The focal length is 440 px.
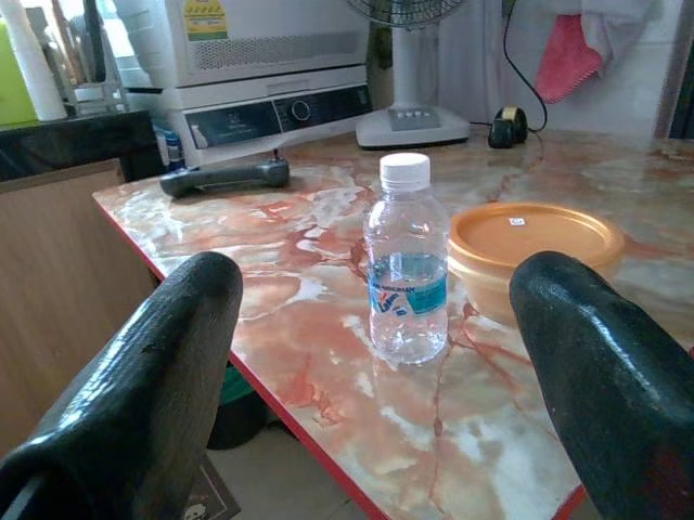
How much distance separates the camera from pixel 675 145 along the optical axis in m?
0.753

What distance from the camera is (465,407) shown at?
0.258m

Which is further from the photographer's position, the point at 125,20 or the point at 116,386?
the point at 125,20

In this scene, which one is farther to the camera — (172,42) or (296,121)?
(296,121)

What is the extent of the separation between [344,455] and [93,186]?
103.1cm

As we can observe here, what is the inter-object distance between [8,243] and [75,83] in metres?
0.392

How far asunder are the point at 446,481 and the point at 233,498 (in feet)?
3.298

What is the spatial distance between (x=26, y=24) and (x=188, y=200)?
0.609m

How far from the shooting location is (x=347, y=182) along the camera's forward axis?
0.714 meters

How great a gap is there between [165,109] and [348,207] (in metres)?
0.728

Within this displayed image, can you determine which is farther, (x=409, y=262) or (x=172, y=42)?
(x=172, y=42)

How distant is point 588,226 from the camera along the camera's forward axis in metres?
0.345

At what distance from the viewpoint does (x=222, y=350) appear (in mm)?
90

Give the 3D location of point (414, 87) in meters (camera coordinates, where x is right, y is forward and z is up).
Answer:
(0.147, 0.996, 0.378)

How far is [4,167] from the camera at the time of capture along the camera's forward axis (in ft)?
2.996

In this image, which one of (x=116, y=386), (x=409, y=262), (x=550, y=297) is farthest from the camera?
(x=409, y=262)

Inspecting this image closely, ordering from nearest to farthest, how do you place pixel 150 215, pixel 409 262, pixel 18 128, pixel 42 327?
pixel 409 262 → pixel 150 215 → pixel 18 128 → pixel 42 327

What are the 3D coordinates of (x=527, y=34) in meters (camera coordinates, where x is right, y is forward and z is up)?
(0.406, 1.000, 0.502)

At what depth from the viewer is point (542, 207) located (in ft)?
1.249

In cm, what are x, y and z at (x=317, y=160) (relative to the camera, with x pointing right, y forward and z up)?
(-6.5, 87.5, 18.6)

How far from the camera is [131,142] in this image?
1050 mm

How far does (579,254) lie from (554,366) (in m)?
0.265

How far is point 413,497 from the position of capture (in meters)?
0.207
